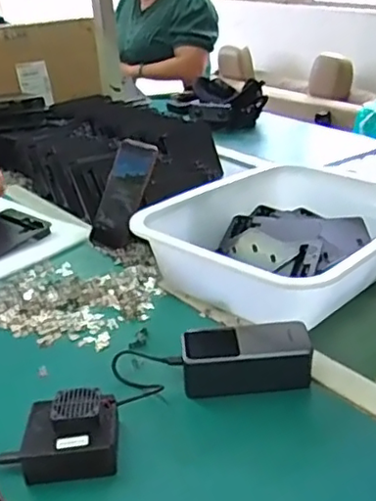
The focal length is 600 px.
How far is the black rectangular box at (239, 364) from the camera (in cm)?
61.2
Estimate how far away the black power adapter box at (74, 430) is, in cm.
52.2
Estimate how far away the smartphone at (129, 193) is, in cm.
89.1
